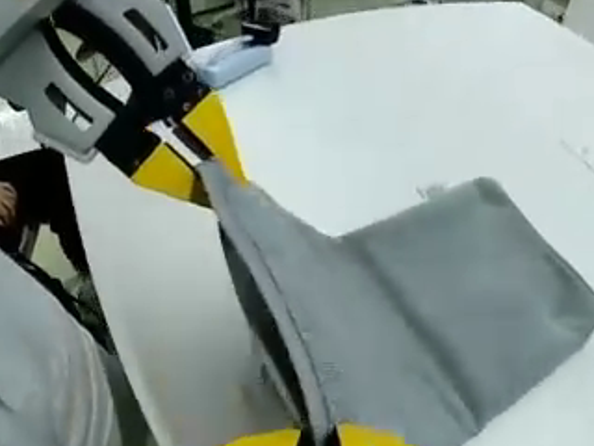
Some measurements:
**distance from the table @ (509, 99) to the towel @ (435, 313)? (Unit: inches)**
15.8 inches.

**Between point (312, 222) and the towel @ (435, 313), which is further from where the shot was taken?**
Point (312, 222).

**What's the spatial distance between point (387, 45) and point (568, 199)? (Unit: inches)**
15.0 inches.

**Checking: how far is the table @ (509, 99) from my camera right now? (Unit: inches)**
19.9 inches.

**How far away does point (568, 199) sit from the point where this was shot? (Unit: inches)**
14.9 inches.

